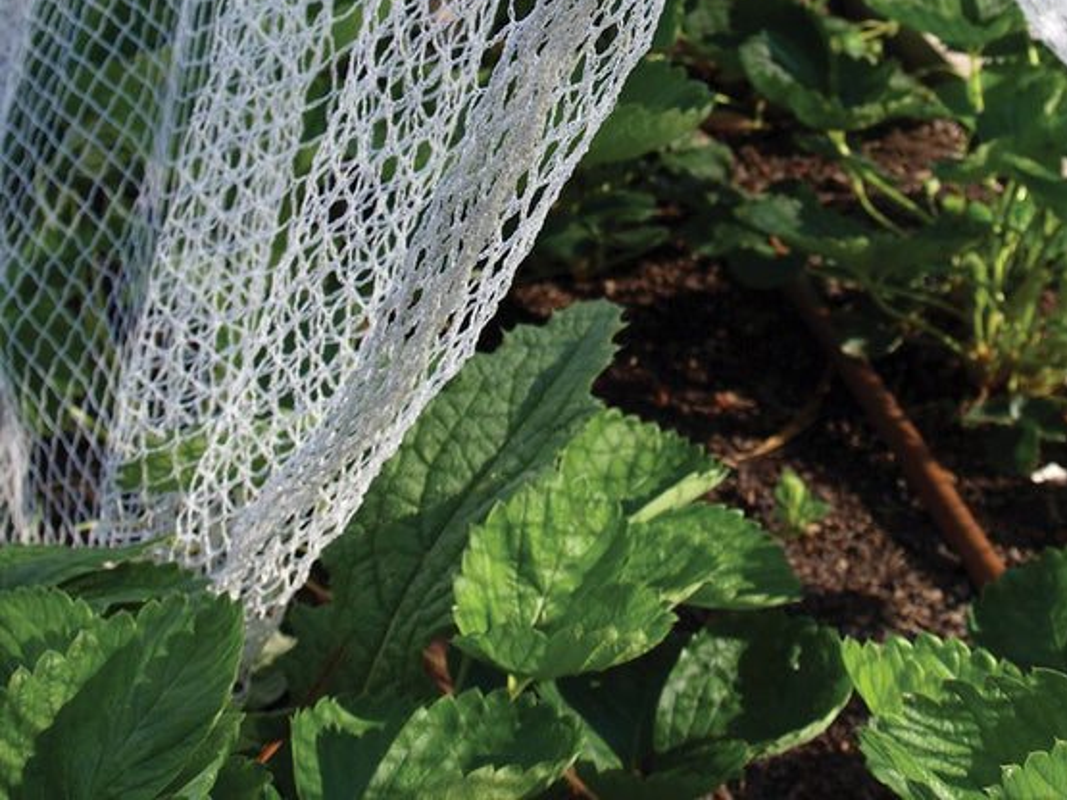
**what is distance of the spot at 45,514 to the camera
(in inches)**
approx. 33.1 inches

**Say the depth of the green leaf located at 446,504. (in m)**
approx. 0.744 metres

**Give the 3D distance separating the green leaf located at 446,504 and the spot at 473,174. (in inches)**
approx. 5.2 inches

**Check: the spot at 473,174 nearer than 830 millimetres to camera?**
yes

